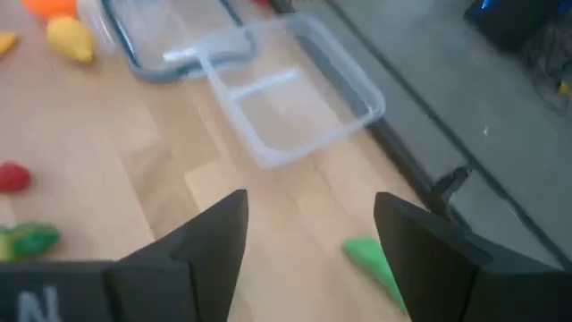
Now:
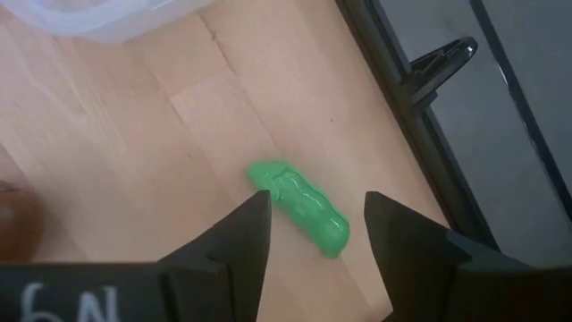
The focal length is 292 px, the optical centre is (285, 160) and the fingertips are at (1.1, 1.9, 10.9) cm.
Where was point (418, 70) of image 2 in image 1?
[439, 184]
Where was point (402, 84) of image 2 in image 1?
[432, 191]
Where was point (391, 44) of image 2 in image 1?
[422, 171]
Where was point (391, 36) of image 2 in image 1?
[421, 167]
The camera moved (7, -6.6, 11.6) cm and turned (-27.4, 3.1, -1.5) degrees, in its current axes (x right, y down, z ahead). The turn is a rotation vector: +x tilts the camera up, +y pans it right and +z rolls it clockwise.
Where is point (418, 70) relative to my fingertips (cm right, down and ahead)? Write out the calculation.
Same point in image 1: (439, 184)
Lens distortion: small, but the shift is too small to rely on once the turn is undone
Depth ≈ 21.8 cm
Right of the camera ≈ 10.1 cm
Down from the camera ≈ -6.8 cm
Offset = (right, down, depth) - fingertips = (10.1, -6.8, 21.8) - (1.1, 1.9, 10.9) = (9.0, -8.7, 10.9) cm
Is that point where the fingertips would close? no
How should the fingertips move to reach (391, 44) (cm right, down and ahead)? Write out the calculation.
Same point in image 1: (422, 171)
Lens distortion: small, but the shift is too small to rely on once the turn is undone
Depth ≈ 21.4 cm
Right of the camera = (x - centre x) * depth / focal length = (391 - 285) * 21.4 / 292 = 7.8 cm
Down from the camera = (y - centre y) * depth / focal length = (44 - 160) * 21.4 / 292 = -8.5 cm
Offset = (right, down, depth) - fingertips = (7.8, -8.5, 21.4) - (1.1, 1.9, 10.9) = (6.7, -10.4, 10.5) cm
Is that point where the fingertips would close? no
